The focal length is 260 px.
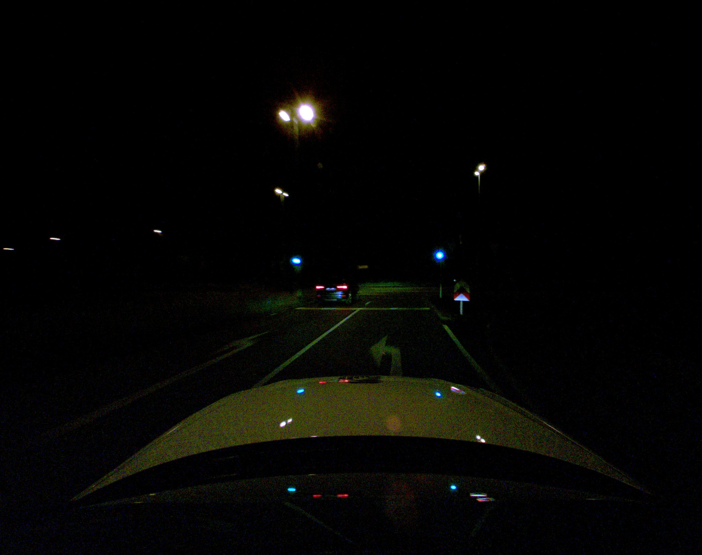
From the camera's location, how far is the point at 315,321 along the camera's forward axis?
8.87 metres

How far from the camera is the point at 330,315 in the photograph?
1037 centimetres

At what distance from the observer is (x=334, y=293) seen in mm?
13437

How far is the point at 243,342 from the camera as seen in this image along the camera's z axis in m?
6.08

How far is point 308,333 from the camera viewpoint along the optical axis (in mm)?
7101

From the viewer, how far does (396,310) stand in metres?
11.5

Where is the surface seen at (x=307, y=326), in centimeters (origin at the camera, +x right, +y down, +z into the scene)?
(-148, 153, 809)

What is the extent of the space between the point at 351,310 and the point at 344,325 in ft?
10.6

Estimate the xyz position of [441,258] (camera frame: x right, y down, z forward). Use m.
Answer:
(12.84, -2.62, 39.57)

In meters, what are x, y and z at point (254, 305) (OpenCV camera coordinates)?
(-3.82, 1.09, 9.90)

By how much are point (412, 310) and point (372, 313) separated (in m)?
1.86

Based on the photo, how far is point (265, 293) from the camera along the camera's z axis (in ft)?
37.1

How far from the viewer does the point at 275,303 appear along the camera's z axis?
1096cm

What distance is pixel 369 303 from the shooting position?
14.3 m

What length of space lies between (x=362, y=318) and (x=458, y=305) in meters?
4.84
